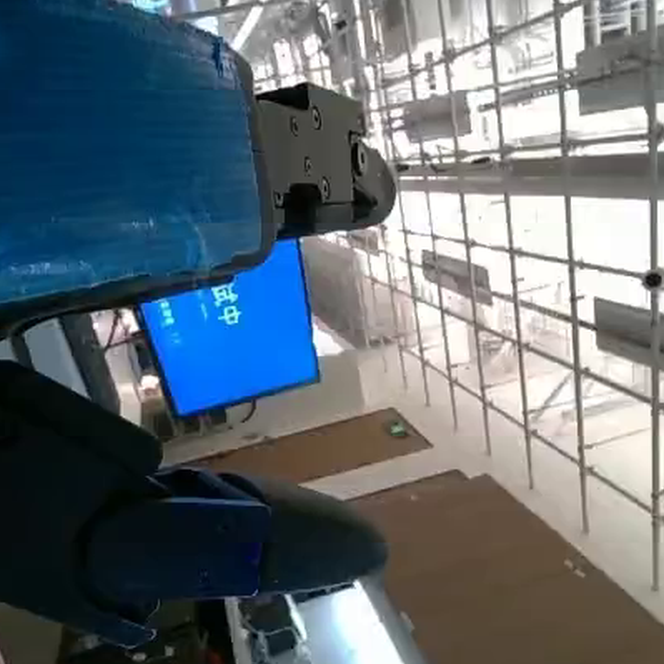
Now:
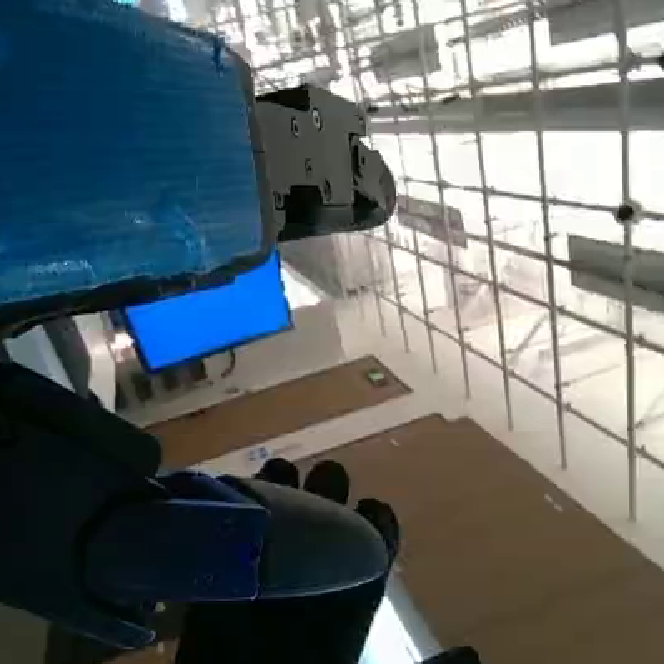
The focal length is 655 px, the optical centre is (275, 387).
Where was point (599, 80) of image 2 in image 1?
[628, 150]
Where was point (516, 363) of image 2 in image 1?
[539, 423]
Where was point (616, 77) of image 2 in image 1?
[645, 148]
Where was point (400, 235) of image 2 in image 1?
[425, 290]
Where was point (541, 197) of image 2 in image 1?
[568, 259]
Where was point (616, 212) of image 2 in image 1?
[643, 278]
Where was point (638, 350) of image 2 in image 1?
[663, 416]
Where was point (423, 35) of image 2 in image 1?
[455, 100]
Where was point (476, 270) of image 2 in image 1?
[501, 328]
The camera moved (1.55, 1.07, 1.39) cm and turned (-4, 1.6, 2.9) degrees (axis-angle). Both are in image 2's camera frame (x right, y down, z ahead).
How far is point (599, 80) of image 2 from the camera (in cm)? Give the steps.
Same point in image 1: (628, 150)
Lens distortion: small
With the camera's turn undone = (628, 150) rotated by (4, -1.6, -2.9) degrees = (601, 83)
Disparity in y = 83 - 80 = 3 px, too small to triangulate
Depth by eye: about 265.5 cm
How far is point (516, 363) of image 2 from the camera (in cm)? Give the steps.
Same point in image 1: (539, 423)
Lens distortion: small
With the camera's turn undone = (539, 423) rotated by (4, -1.6, -2.9) degrees = (518, 364)
Disparity in x = 518 - 516 = 2 px, too small to triangulate
Depth by eye: about 383.2 cm
